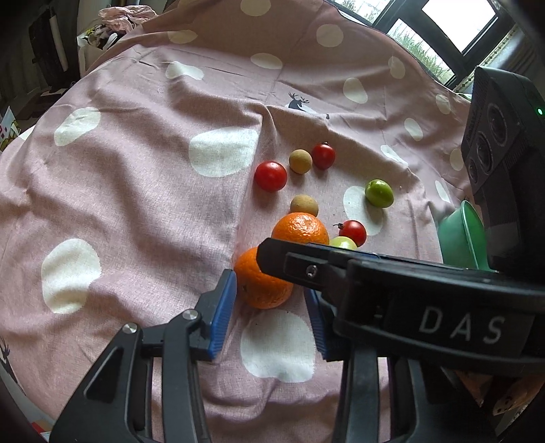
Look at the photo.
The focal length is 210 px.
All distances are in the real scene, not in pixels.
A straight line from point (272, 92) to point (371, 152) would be 6.9 in long.
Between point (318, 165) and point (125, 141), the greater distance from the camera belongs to point (318, 165).
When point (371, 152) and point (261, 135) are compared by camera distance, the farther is point (371, 152).
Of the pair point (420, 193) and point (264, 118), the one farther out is point (420, 193).
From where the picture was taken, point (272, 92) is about 11.1 in away.
